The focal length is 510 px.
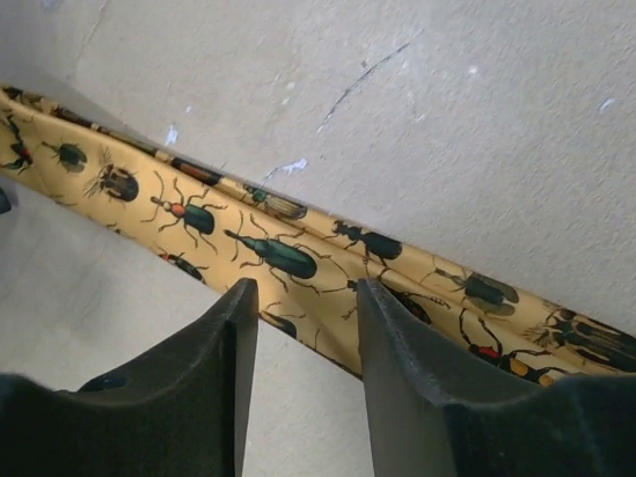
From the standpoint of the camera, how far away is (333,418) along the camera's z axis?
0.169 metres

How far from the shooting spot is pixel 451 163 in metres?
0.138

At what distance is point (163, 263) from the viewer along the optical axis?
0.643 ft

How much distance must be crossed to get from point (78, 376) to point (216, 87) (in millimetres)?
155

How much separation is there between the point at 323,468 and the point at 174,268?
9.1 cm

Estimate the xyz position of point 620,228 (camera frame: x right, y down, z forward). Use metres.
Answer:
(0.073, -0.002, 0.121)

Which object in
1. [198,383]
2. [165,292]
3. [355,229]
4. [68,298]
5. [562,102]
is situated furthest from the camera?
[68,298]

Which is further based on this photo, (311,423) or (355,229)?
(311,423)

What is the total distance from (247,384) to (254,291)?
0.026m

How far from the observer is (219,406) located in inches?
3.51

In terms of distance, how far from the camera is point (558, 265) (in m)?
0.129

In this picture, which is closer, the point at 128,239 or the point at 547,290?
the point at 547,290

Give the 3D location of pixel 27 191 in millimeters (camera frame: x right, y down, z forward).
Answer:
(-137, -22, 233)

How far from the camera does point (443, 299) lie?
0.138 meters

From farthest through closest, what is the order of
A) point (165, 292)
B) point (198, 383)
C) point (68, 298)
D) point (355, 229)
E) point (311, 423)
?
point (68, 298) → point (165, 292) → point (311, 423) → point (355, 229) → point (198, 383)

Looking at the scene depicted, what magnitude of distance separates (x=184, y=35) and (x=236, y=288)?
3.90 inches

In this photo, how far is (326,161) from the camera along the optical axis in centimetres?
15.6

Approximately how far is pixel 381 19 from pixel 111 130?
11.7 cm

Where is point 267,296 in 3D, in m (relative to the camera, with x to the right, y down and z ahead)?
(-0.017, 0.019, 0.165)

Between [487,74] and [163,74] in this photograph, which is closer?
[487,74]

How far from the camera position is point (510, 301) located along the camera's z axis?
0.132 m

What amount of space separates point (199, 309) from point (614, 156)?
0.143m

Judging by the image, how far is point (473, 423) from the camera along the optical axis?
0.046 m
